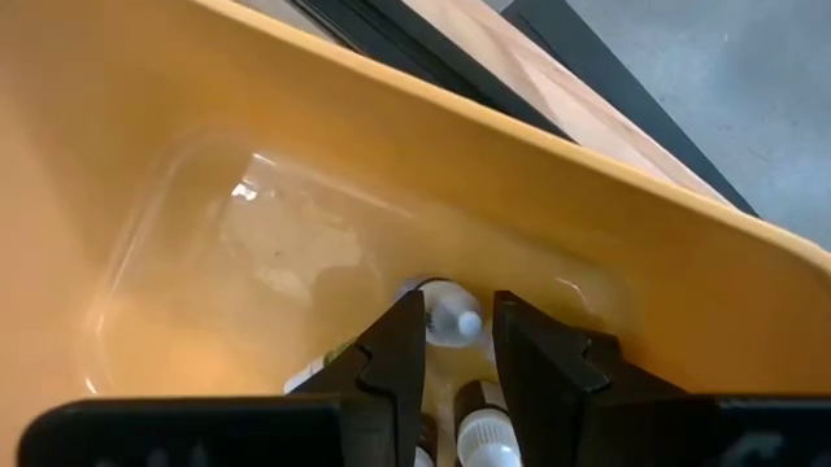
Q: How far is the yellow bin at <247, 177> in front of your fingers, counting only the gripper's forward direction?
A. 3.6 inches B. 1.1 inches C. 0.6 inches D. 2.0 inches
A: D
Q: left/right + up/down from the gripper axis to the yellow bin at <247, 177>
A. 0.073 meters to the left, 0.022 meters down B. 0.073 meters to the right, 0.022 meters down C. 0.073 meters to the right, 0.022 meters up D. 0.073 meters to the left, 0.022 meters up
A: D
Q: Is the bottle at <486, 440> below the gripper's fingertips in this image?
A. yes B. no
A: A
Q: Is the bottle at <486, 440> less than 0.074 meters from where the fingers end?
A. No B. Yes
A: B
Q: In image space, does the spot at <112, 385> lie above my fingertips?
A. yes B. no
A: B
